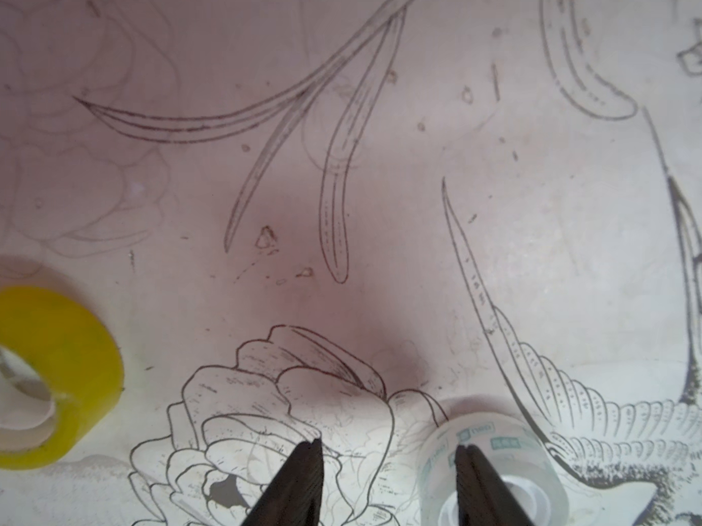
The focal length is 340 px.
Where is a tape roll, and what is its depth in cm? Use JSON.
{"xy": [45, 369], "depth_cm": 9.1}
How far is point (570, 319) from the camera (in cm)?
10.6
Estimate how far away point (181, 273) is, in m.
0.10
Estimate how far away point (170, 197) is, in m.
0.09
